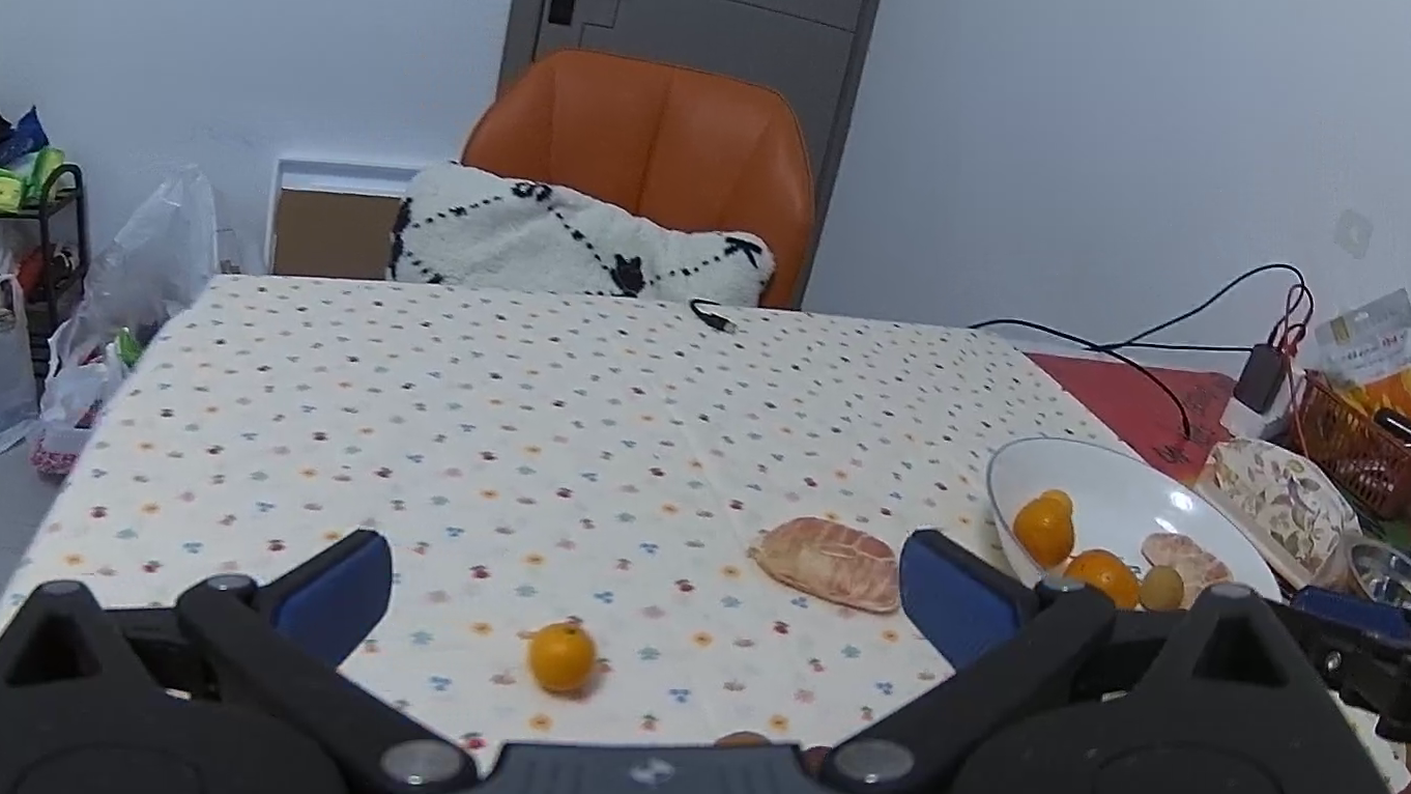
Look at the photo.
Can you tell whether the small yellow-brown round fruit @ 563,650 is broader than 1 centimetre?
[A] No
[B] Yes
[B]
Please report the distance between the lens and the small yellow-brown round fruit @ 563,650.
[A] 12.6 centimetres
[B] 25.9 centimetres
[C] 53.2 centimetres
[B]
